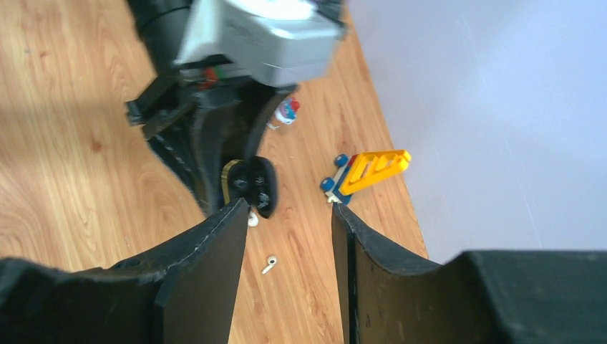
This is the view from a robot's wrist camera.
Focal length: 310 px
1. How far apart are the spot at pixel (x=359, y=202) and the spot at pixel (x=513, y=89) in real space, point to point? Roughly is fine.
Somewhere around 34cm.
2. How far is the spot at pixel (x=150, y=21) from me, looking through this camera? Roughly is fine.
Approximately 18cm.
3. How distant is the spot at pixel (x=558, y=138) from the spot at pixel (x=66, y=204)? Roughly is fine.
About 72cm apart.
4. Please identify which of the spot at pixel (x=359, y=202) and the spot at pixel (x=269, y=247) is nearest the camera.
It looks like the spot at pixel (x=269, y=247) is nearer.
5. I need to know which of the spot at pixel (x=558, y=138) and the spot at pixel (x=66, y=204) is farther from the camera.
The spot at pixel (x=558, y=138) sits farther back.
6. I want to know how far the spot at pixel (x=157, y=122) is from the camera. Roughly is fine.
It's roughly 20cm from the lens.
